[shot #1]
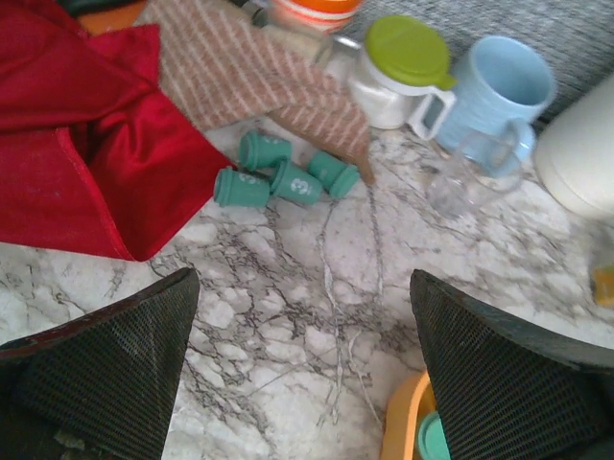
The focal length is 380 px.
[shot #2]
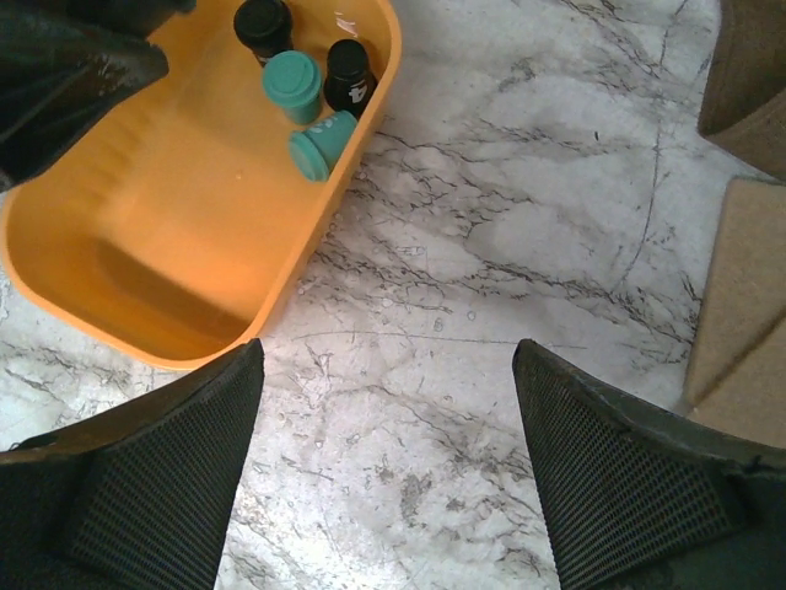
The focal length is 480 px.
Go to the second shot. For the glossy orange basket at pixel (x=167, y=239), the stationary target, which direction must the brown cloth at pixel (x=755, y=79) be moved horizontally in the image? left
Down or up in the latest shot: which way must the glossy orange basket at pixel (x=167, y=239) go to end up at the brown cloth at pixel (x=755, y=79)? up
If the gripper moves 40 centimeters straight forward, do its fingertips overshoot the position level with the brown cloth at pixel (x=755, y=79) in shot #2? yep
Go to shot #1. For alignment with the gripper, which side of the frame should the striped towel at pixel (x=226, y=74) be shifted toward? right
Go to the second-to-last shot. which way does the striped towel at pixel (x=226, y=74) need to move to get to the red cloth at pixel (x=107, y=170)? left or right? left
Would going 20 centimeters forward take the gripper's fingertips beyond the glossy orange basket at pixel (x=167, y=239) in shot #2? yep
